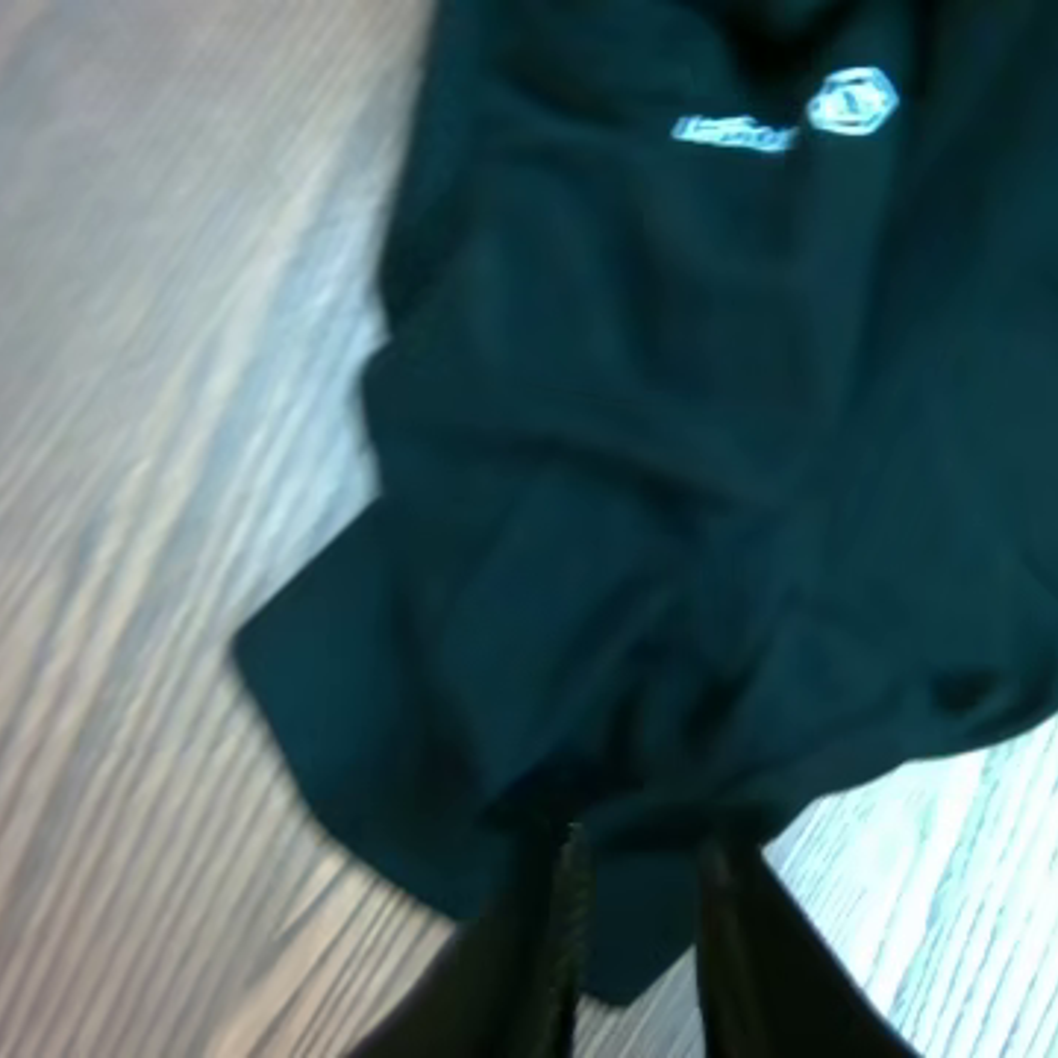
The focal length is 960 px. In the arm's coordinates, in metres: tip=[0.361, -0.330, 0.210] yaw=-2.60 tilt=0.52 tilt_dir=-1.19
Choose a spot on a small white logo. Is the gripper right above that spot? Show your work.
Small white logo: pixel (856, 101)
Going straight down, the gripper lands at: (580, 669)
Error right in the image ≈ 0.089 m
Error up in the image ≈ 0.190 m
Image right, in the arm's axes = (cos(yaw), sin(yaw)) = (cos(-2.60), sin(-2.60)) = (-0.857, -0.516)
Image up, in the arm's axes = (-sin(yaw), cos(yaw)) = (0.516, -0.857)
Move = error right · image right + error up · image up = 0.089 · (-0.857, -0.516) + 0.190 · (0.516, -0.857) = (0.022, -0.209) m
Goal = tip + move = (0.361, -0.330) + (0.022, -0.209) = (0.383, -0.539) m
Length of the move = √(0.022² + (-0.209)²) = 0.210 m
Lined up (within 0.02 m)? 0.210 ≥ 0.02, so no
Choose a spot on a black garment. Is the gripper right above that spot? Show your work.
Black garment: pixel (797, 395)
Going straight down, the gripper lands at: (580, 669)
Error right in the image ≈ 0.070 m
Error up in the image ≈ 0.091 m
Image right, in the arm's axes = (cos(yaw), sin(yaw)) = (cos(-2.60), sin(-2.60)) = (-0.857, -0.516)
Image up, in the arm's axes = (-sin(yaw), cos(yaw)) = (0.516, -0.857)
Move = error right · image right + error up · image up = 0.070 · (-0.857, -0.516) + 0.091 · (0.516, -0.857) = (-0.013, -0.114) m
Goal = tip + move = (0.361, -0.330) + (-0.013, -0.114) = (0.348, -0.444) m
Length of the move = √((-0.013)² + (-0.114)²) = 0.115 m
Lined up (within 0.02 m)? 0.115 ≥ 0.02, so no
